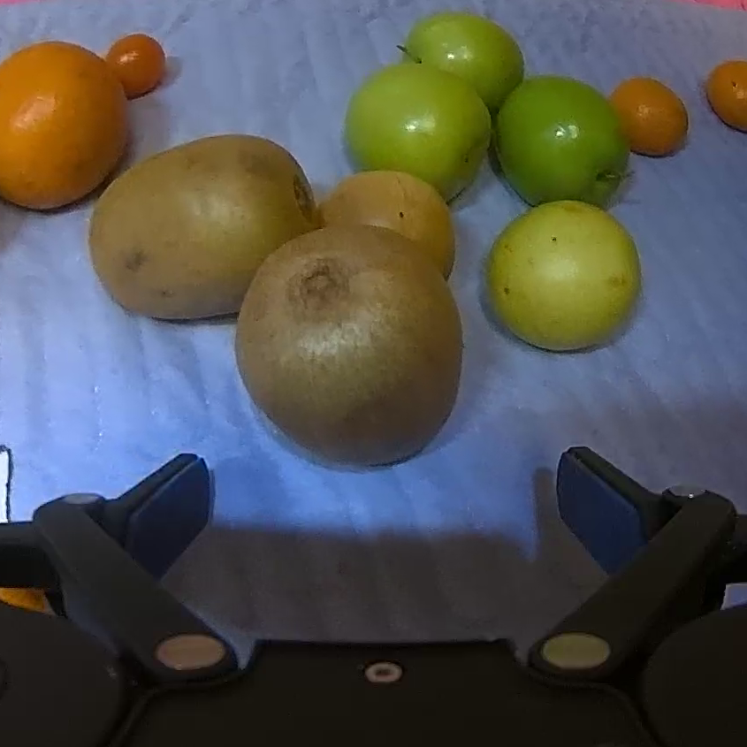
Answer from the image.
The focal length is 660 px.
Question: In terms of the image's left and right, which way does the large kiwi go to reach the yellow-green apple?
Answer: right

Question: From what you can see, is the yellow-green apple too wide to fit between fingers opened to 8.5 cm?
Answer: no

